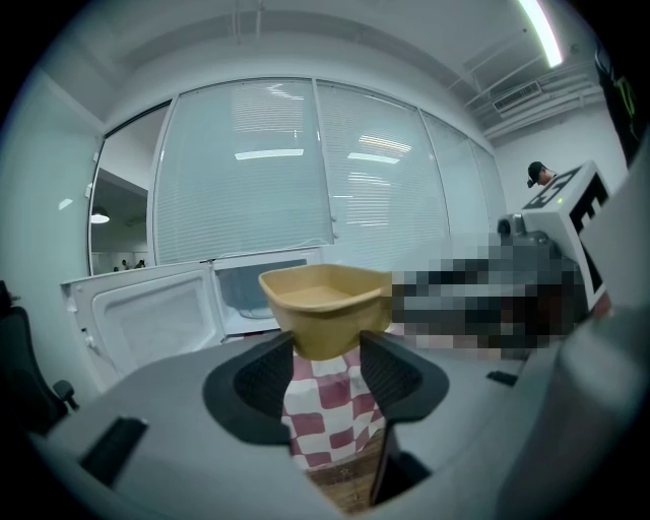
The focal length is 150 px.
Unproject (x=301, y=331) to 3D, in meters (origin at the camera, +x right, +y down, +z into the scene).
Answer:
(-0.019, 0.049, 0.096)

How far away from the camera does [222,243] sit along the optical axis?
714 mm

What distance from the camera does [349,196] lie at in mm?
880

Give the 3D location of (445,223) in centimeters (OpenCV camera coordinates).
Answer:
(99.0, -30.4, 110.6)

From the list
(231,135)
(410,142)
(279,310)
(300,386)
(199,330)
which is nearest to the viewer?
(279,310)

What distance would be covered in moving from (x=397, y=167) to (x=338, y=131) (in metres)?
0.49

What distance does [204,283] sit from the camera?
1.108ft

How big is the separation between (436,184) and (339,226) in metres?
0.99

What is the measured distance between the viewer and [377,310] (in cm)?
10.4

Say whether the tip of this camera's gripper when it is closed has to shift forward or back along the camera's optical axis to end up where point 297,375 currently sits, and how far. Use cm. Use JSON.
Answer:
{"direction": "forward", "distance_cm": 15.7}

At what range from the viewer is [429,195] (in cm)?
105.0

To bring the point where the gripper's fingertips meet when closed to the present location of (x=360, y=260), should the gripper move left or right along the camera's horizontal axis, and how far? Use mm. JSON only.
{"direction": "right", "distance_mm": 178}

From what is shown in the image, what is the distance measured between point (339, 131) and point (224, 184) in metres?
0.80

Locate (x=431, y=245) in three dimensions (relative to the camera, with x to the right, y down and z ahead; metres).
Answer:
(0.794, -0.111, 1.063)

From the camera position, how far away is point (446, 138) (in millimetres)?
1139

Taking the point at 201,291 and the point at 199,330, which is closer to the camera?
the point at 199,330

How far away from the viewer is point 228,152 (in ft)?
2.25

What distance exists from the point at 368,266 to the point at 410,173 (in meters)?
0.81

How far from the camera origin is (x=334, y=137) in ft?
2.76

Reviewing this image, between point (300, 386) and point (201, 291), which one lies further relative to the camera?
point (201, 291)

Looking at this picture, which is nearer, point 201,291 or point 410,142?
point 201,291

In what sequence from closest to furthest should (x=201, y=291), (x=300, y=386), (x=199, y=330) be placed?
(x=300, y=386), (x=199, y=330), (x=201, y=291)

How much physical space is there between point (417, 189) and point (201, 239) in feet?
4.82

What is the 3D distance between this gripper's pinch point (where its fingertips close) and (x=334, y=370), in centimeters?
24.3

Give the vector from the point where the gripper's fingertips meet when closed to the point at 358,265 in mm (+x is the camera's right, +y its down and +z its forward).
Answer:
(165, -17, 796)

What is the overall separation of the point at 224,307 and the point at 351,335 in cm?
50.7

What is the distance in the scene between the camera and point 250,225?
0.75 meters
